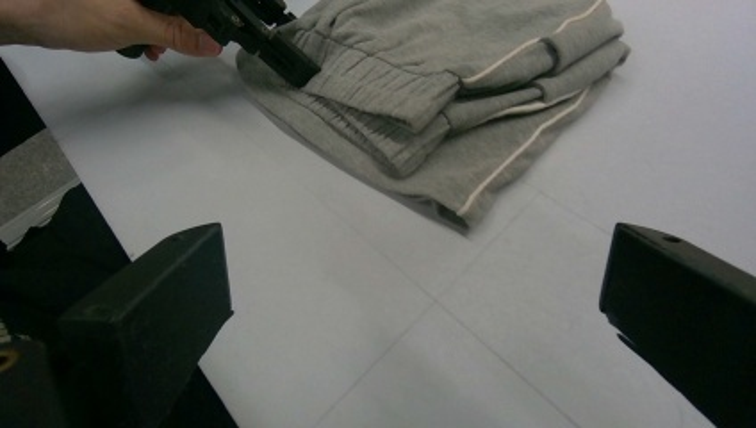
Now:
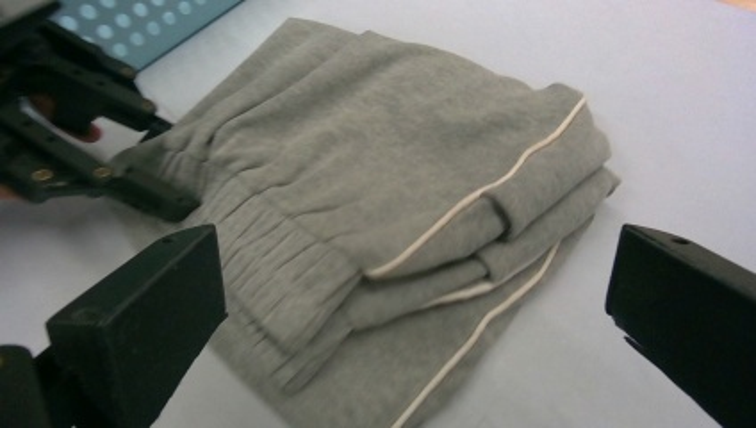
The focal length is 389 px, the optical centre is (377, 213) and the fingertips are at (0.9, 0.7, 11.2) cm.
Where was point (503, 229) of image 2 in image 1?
[553, 63]
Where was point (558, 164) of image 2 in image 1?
[589, 26]
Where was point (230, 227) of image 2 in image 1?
[352, 76]
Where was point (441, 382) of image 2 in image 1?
[511, 163]
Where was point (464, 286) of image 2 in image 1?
[526, 102]
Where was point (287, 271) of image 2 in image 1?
[403, 91]
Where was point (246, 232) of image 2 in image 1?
[365, 77]
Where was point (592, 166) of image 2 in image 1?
[612, 32]
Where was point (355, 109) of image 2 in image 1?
[433, 14]
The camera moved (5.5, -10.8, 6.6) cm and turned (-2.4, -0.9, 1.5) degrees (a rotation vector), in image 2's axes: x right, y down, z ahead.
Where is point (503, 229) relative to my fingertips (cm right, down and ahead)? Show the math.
In image 1: (553, 63)
Lens distortion: small
Without the rotation = (553, 63) rotated by (2.4, 0.9, -1.5) degrees = (559, 38)
Disparity in y = 38 - 229 = -191 px
Pixels from centre = 38 - 213 = -175 px
Depth = (focal length * move down - pixels from centre * move ahead) / disparity = (389 * (-10.8) - (-175) * 6.6) / (-191) = (-4201.2 - (-1155)) / (-191) = -3046.2 / (-191) = 15.9 cm
Right of the camera = (x - centre x) * depth / focal length = (503 - 377) * 15.9 / 389 = 5.2 cm
Down from the camera = (y - centre y) * depth / focal length = (229 - 213) * 15.9 / 389 = 0.7 cm
Offset = (right, down, depth) - fingertips = (5.2, 0.7, 15.9) - (0.9, 0.7, 11.2) = (4.3, 0.0, 4.7) cm
Would the fingertips close on that exact spot? no
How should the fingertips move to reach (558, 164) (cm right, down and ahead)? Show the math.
In image 1: (589, 26)
Lens distortion: small
Without the rotation = (589, 26) rotated by (2.4, 0.9, -1.5) degrees = (596, -2)
Disparity in y = -2 - 164 = -166 px
Pixels from centre = -2 - 213 = -215 px
Depth = (focal length * move down - pixels from centre * move ahead) / disparity = (389 * (-10.8) - (-215) * 6.6) / (-166) = (-4201.2 - (-1419)) / (-166) = -2782.2 / (-166) = 16.8 cm
Right of the camera = (x - centre x) * depth / focal length = (558 - 377) * 16.8 / 389 = 7.8 cm
Down from the camera = (y - centre y) * depth / focal length = (164 - 213) * 16.8 / 389 = -2.1 cm
Offset = (right, down, depth) - fingertips = (7.8, -2.1, 16.8) - (0.9, 0.7, 11.2) = (6.9, -2.8, 5.6) cm
Would the fingertips close on that exact spot? no
